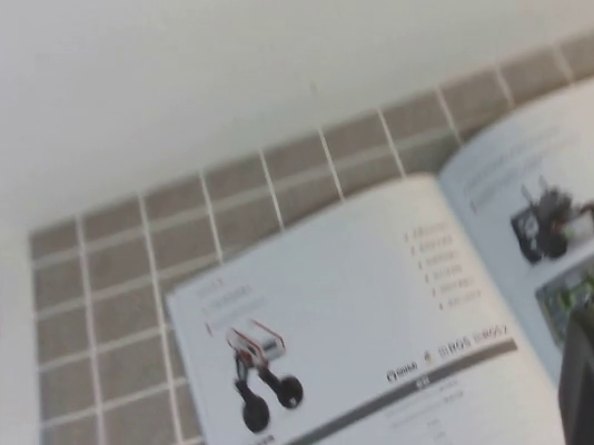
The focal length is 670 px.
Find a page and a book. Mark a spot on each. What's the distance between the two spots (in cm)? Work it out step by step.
Page: at (382, 328), depth: about 45.8 cm
Book: at (402, 317), depth: about 46.0 cm
Gap across the image: about 1.6 cm
Depth gap = 46.0 - 45.8 = 0.2 cm
Distance = sqrt(gap across the image^2 + depth gap^2) = sqrt(1.6^2 + 0.2^2) = 1.6 cm
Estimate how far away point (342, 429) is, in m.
0.433
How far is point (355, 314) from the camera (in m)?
0.468
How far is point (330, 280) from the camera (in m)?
0.484
